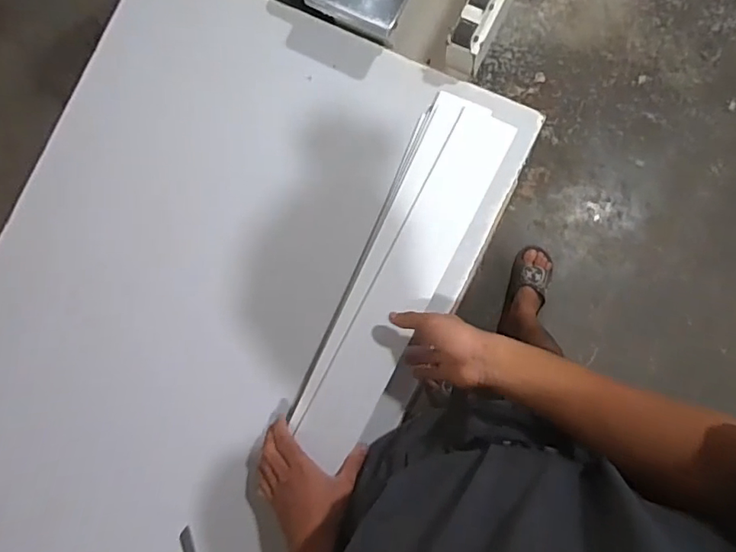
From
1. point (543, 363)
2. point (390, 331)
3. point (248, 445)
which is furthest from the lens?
point (248, 445)

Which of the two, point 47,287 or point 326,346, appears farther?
point 47,287

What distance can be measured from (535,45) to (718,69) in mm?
566

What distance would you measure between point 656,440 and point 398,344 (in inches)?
13.45

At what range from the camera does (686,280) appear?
62.59 inches

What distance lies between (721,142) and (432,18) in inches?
45.61

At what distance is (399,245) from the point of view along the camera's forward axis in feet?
2.437

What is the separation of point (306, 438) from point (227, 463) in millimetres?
154

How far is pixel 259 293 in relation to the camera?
0.843 metres

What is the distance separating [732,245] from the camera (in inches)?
61.84

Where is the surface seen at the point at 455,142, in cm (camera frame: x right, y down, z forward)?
(12.3, -18.5, 73.6)

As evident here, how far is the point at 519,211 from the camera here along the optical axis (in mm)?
1596

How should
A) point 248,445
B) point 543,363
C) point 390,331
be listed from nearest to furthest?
point 543,363, point 390,331, point 248,445

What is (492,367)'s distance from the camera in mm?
581

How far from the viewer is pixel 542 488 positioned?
448 millimetres

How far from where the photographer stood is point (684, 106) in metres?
1.615

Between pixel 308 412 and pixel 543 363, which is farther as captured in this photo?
pixel 308 412

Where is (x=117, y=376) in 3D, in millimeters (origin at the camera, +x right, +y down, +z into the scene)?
(-393, 159, 869)

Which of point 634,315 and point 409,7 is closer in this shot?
point 409,7

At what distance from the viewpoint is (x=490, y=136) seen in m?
0.724

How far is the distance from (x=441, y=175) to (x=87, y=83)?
22.65 inches

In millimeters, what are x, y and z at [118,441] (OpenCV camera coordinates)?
(-387, 258, 858)

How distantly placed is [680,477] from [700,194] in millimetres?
1439
